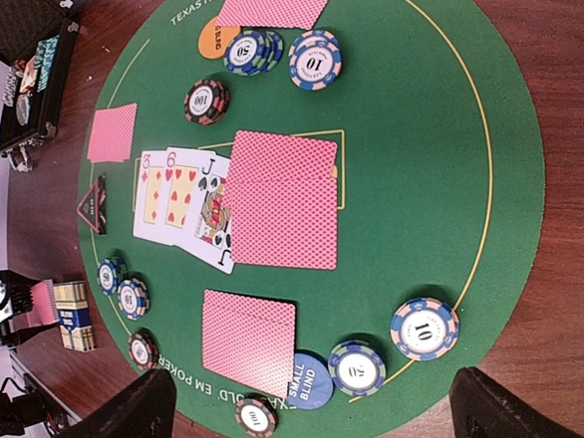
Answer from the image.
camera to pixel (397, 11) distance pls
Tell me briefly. About 211 mm.
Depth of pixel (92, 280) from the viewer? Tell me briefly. Around 367 mm.
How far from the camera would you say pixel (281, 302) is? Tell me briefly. Looks like 249 mm.
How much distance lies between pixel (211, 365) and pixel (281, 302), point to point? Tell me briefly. approx 99 mm
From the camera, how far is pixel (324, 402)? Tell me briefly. 228 mm, roughly.
